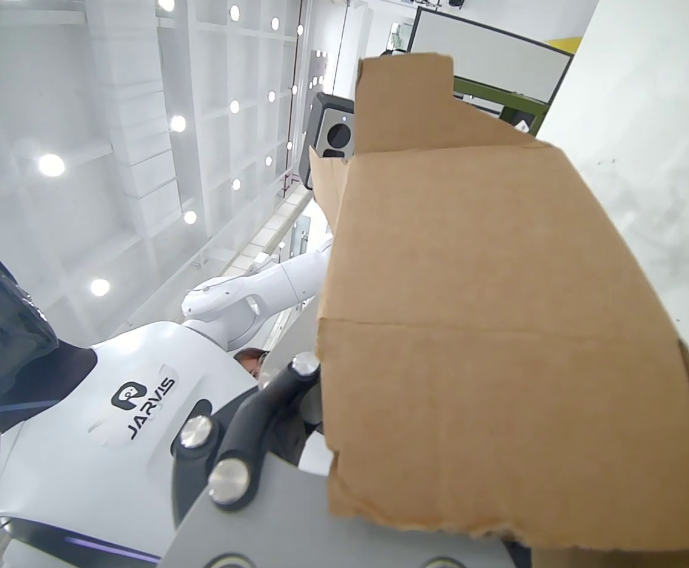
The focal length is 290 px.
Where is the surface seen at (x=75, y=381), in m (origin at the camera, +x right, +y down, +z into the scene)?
(-0.324, 0.117, 0.331)

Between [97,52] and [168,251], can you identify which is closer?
[97,52]

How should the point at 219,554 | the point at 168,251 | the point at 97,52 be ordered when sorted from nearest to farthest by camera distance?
the point at 219,554 → the point at 97,52 → the point at 168,251

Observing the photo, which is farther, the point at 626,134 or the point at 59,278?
the point at 59,278

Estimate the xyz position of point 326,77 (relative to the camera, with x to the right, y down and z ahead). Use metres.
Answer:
(-0.476, -4.836, 6.555)

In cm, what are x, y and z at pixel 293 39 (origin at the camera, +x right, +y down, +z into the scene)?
(-119.9, -556.1, 625.9)

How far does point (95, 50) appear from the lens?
3.314 m

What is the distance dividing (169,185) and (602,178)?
5.738m

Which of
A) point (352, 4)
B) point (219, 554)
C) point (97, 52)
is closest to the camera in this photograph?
point (219, 554)

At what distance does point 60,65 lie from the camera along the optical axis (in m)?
3.085

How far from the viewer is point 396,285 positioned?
0.068 m

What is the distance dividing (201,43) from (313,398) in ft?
20.177

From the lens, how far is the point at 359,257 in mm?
73

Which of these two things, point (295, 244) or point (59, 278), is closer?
point (59, 278)

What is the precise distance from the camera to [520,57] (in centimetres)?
119.8

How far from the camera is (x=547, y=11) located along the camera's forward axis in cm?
162.8

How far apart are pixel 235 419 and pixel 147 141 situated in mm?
5572

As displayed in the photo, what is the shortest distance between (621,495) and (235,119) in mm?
6774

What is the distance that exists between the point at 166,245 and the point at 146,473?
5.675m

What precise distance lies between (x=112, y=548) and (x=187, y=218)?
19.415 ft

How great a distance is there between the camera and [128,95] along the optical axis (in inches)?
148.99

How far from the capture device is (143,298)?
15.901ft

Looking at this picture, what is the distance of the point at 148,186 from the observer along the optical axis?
4427 millimetres
